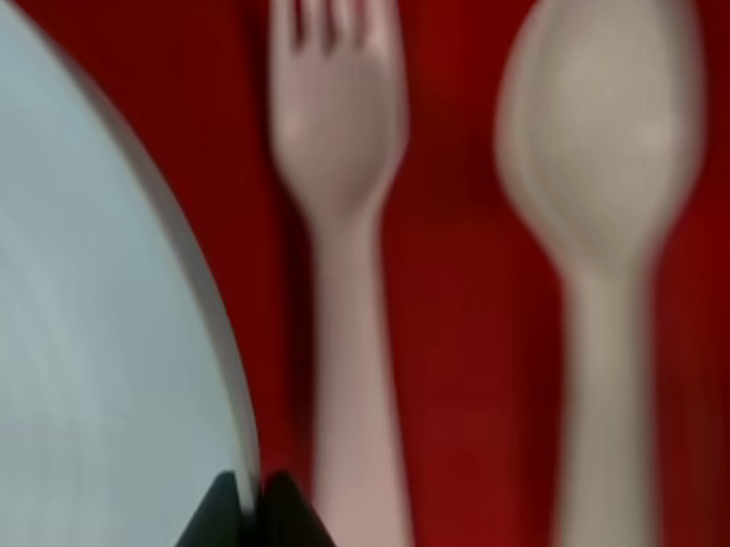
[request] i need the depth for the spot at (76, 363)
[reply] Depth: 0.106 metres.
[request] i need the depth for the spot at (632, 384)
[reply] Depth: 0.137 metres.
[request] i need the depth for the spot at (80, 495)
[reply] Depth: 0.111 metres.
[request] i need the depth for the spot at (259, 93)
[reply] Depth: 0.131 metres.
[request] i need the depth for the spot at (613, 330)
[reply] Depth: 0.135 metres.
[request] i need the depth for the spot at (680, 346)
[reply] Depth: 0.141 metres.
